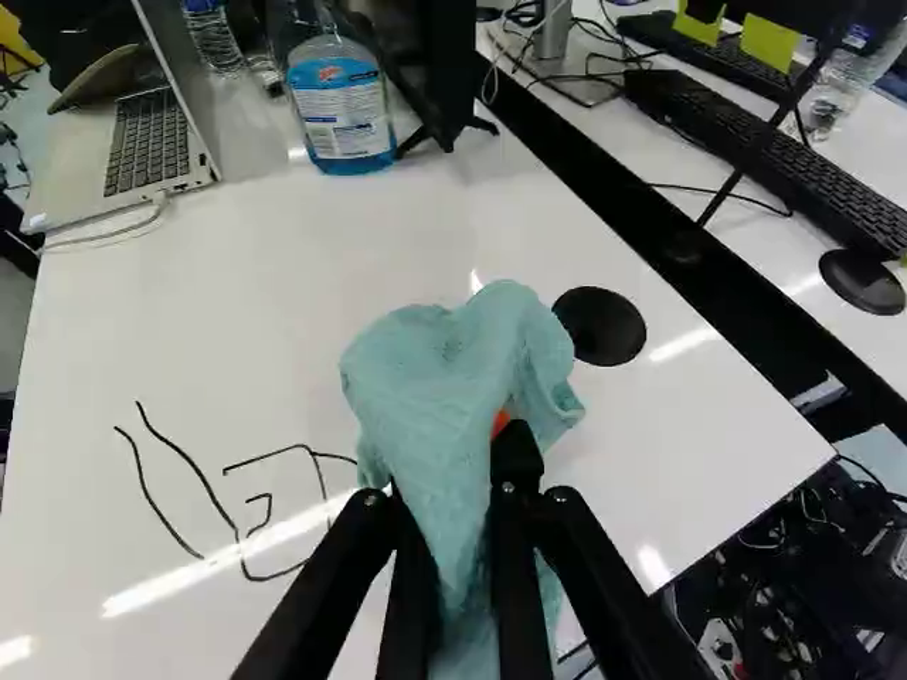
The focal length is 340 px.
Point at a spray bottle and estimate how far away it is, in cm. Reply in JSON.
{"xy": [342, 99], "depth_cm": 36.2}
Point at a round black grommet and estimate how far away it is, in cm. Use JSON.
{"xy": [601, 326], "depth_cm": 31.8}
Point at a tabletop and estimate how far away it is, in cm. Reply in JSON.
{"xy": [285, 312], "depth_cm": 32.4}
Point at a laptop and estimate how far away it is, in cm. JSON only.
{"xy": [150, 140], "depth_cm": 44.2}
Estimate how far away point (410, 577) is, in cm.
9.7
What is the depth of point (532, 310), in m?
0.167
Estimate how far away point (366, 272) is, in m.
0.350
